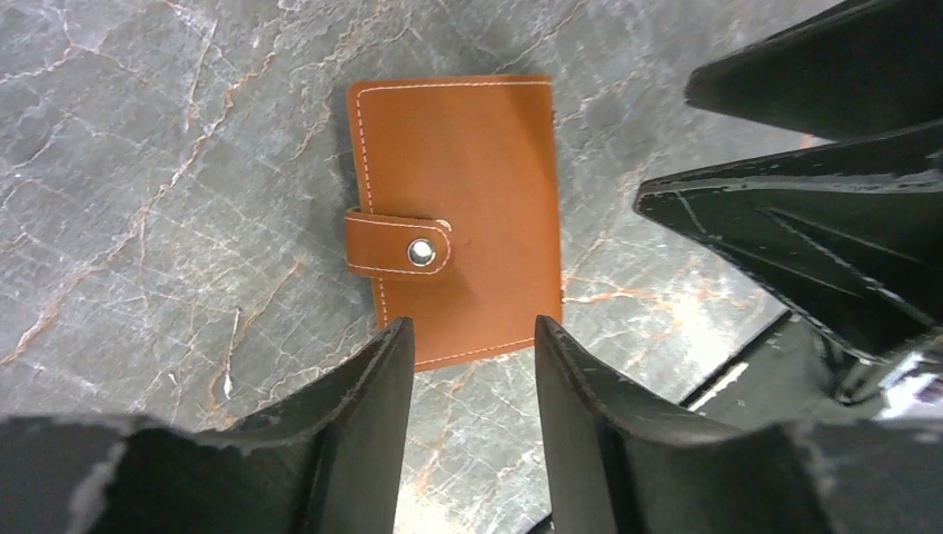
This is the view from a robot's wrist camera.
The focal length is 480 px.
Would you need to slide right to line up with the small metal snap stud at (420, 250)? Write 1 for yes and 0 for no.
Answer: 0
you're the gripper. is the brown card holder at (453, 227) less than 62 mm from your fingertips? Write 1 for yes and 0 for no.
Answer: 1
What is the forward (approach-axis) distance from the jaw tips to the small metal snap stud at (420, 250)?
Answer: 0.029 m
